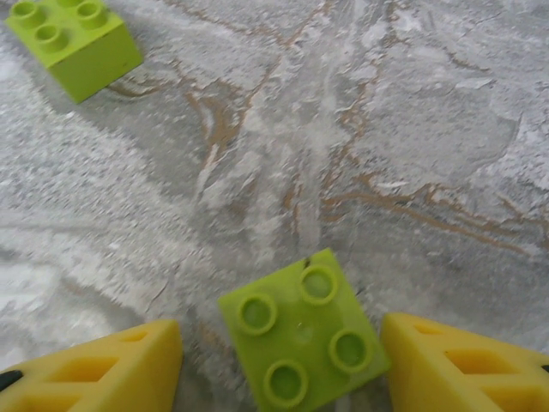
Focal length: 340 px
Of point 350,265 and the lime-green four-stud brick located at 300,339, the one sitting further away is point 350,265.
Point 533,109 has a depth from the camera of 12.5 cm.
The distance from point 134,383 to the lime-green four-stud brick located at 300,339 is 3.6 cm.
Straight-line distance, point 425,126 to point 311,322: 8.6 cm.
